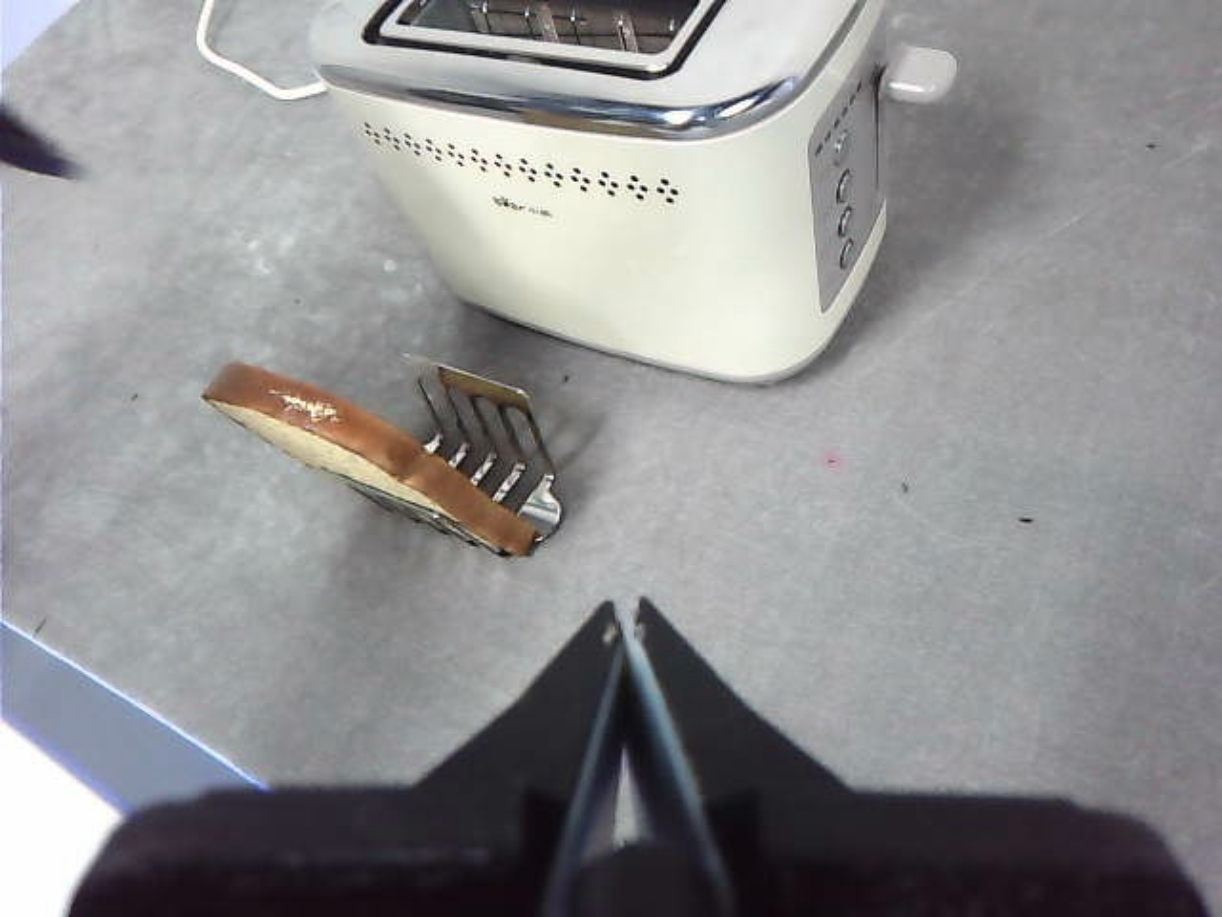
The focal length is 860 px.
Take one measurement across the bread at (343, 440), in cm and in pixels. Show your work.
Physical size ≈ 16.9 cm
Edges: (214, 379), (537, 531)
Size in pixels = √((537 − 214)² + (531 − 379)²) = 357 px
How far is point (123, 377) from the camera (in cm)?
60.0
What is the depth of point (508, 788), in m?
0.077
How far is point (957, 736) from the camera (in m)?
0.356
